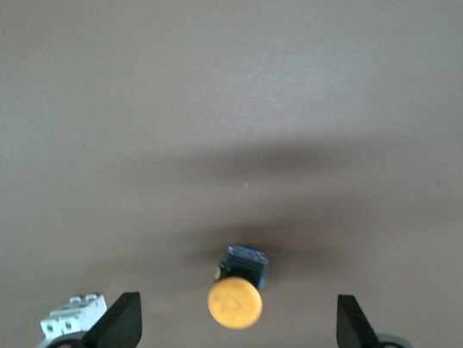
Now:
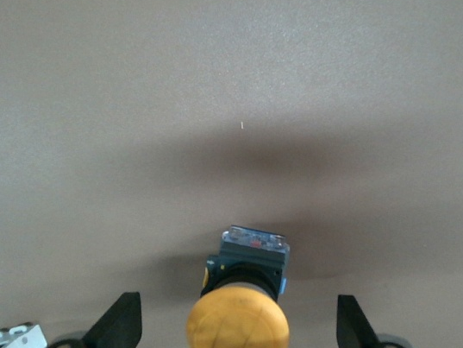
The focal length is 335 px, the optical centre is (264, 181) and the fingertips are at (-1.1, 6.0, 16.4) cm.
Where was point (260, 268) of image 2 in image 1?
[249, 271]
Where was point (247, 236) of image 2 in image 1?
[243, 251]
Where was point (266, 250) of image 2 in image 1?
[254, 261]
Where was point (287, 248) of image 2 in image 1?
[266, 261]
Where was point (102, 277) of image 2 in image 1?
[148, 259]
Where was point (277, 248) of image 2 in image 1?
[260, 260]
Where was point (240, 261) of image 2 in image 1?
[238, 266]
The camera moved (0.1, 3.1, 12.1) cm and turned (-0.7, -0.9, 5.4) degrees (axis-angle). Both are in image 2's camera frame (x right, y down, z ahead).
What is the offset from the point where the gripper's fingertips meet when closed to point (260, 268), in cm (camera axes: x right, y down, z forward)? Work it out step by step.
Match in image 1: (249, 271)
Lens distortion: small
Without the rotation = (249, 271) rotated by (0.7, 0.9, -5.4) degrees = (263, 267)
Parallax in x = 263 - 260 = 3 px, too small to triangulate
Estimated depth ~ 15.5 cm
Right of the camera = (x - centre x) * depth / focal length = (260 - 264) * 15.5 / 335 = -0.2 cm
Down from the camera = (y - centre y) * depth / focal length = (268 - 181) * 15.5 / 335 = 4.0 cm
Offset = (right, down, depth) - fingertips = (-0.2, 4.0, 15.5) - (-1.1, 6.0, 16.4) = (0.9, -2.0, -0.9) cm
Between the fingers? no
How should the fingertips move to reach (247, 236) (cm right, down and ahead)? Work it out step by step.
Match in image 1: (243, 251)
Lens distortion: small
Without the rotation = (243, 251) rotated by (0.7, 0.9, -5.4) degrees = (255, 248)
Parallax in y = 248 - 236 = 12 px
Pixels from centre = 248 - 181 = 67 px
Depth = (focal length * move down - pixels from centre * move ahead) / parallax = (335 * 3.1 - 67 * 12.1) / 12 = (1038.5 - 810.7) / 12 = 227.8 / 12 = 19.0 cm
Right of the camera = (x - centre x) * depth / focal length = (247 - 264) * 19.0 / 335 = -1.0 cm
Down from the camera = (y - centre y) * depth / focal length = (236 - 181) * 19.0 / 335 = 3.1 cm
Offset = (right, down, depth) - fingertips = (-1.0, 3.1, 19.0) - (-1.1, 6.0, 16.4) = (0.1, -2.9, 2.6) cm
Between the fingers? no
